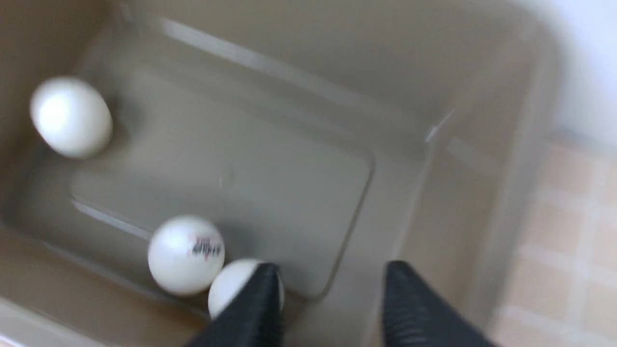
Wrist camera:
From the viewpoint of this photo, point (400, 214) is 29 cm away.
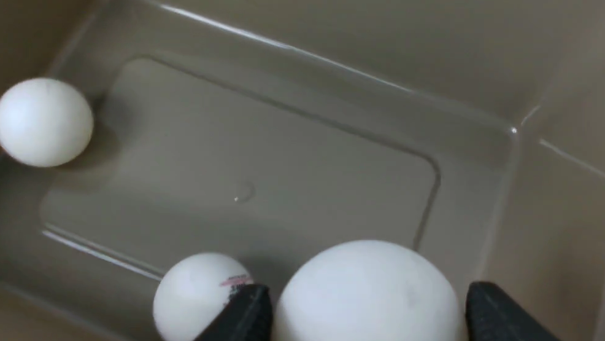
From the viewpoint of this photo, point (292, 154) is 28 cm away.
